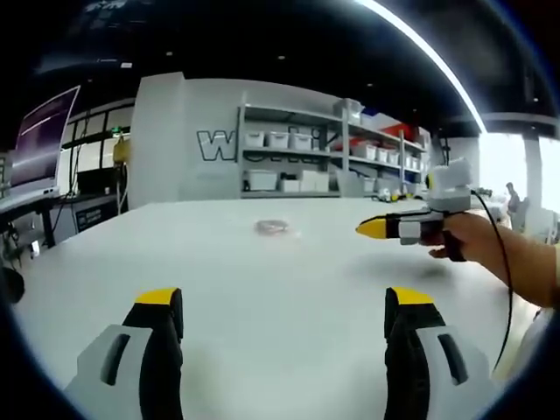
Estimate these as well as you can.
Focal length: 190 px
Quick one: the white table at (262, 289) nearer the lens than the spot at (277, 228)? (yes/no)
yes
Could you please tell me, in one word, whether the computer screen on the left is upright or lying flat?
Upright
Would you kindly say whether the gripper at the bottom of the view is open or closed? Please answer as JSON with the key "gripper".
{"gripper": "open"}
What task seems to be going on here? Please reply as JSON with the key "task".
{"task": "using hand-held grippers to handle a small clear item on a white table"}
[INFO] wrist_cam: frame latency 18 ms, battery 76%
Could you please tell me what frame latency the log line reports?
The log line reports a frame latency of 18 ms.
